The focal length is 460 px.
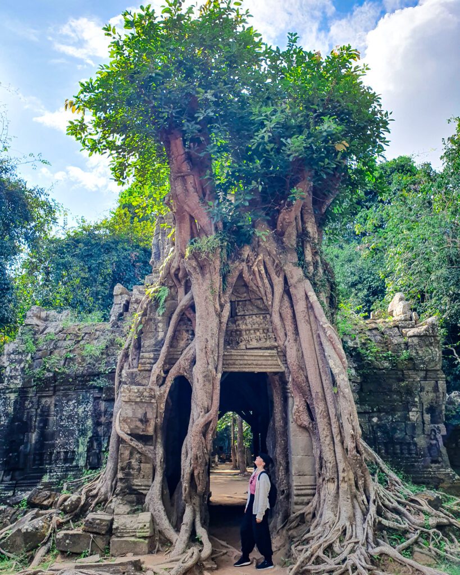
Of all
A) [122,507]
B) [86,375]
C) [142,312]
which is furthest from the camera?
[86,375]

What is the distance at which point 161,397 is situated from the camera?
5953mm

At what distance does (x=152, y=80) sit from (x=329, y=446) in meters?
5.24

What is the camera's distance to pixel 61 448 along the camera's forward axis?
7.39 meters

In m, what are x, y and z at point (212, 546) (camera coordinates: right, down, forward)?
(-0.20, 2.95, 5.21)

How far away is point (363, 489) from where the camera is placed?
199 inches

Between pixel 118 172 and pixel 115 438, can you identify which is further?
pixel 118 172

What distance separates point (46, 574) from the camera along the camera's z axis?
13.8 ft

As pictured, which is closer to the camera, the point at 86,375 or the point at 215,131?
the point at 215,131

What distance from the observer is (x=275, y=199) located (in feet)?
22.2

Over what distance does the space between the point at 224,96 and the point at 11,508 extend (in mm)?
6274

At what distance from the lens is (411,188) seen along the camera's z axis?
12.3 m

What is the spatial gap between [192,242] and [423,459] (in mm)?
4769

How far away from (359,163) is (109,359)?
521 cm

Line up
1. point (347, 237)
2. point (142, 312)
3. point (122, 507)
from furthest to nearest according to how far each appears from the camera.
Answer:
point (347, 237), point (142, 312), point (122, 507)

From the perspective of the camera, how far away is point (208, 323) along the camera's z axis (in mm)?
6027

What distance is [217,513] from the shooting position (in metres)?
8.08

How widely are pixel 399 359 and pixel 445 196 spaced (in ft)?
16.9

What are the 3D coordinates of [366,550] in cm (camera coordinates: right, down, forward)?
(131, 252, 441)

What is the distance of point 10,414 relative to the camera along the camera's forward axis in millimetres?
7613

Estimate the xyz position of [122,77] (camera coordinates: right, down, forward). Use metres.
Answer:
(-1.50, -2.92, 6.38)

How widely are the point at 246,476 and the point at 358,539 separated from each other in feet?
40.0

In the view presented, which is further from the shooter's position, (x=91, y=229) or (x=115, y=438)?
(x=91, y=229)
